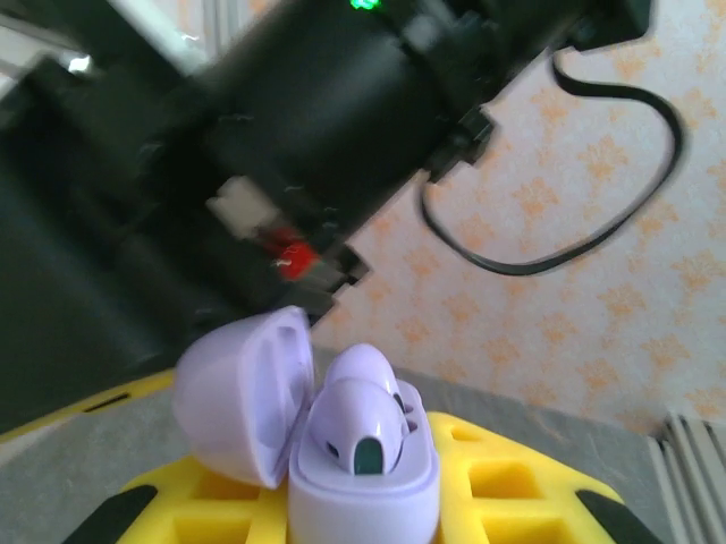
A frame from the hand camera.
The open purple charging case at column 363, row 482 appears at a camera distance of 0.05 metres.
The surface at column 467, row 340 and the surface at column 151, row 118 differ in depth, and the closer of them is the surface at column 151, row 118.
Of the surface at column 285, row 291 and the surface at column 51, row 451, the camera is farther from the surface at column 51, row 451.
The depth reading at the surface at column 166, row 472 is 0.07 metres.
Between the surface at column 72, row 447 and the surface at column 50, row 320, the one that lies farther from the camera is the surface at column 72, row 447.
